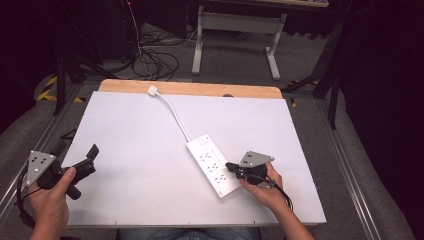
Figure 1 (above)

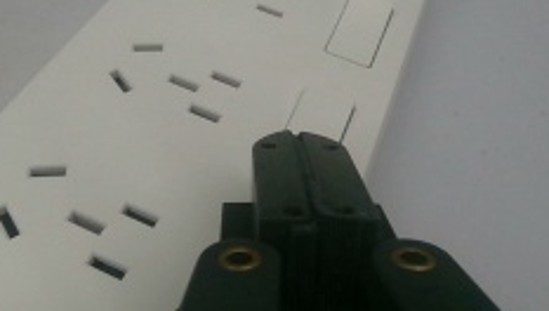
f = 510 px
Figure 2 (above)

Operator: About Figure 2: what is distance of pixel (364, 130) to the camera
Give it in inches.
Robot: about 5.3 inches
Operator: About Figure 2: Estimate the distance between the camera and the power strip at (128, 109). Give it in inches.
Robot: about 5.0 inches
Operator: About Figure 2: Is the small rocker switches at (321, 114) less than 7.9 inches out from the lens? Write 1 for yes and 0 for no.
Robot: 1
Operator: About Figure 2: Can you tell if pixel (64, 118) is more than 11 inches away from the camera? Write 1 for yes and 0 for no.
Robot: 0
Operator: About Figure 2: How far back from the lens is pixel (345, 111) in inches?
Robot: about 5.4 inches
